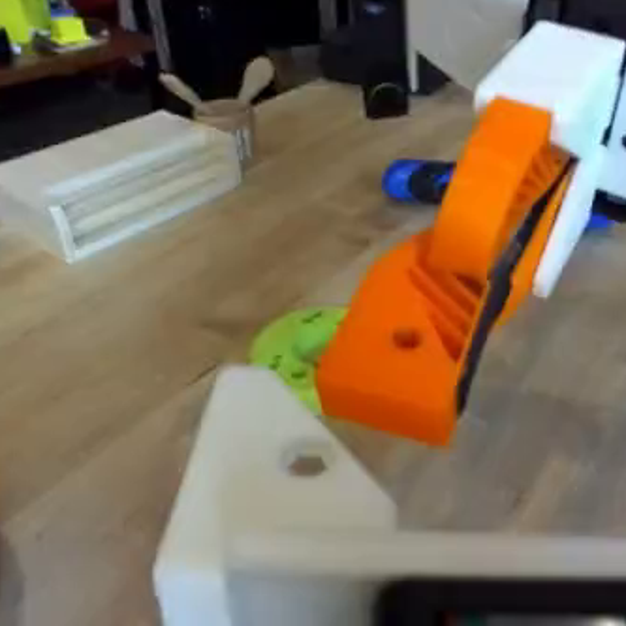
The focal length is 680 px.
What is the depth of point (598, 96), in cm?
22.9
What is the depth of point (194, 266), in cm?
54.9
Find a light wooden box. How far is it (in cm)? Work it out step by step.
Location: (81, 194)
Opposite edges: (4, 223), (234, 146)
Size in pixels = sqrt((234 - 4)^2 + (223 - 146)^2) = 243 px
Actual size ≈ 20.8 cm
Depth = focal length * actual size / size in pixels = 680 * 20.8 / 243 = 58.2 cm
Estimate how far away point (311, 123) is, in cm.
80.3
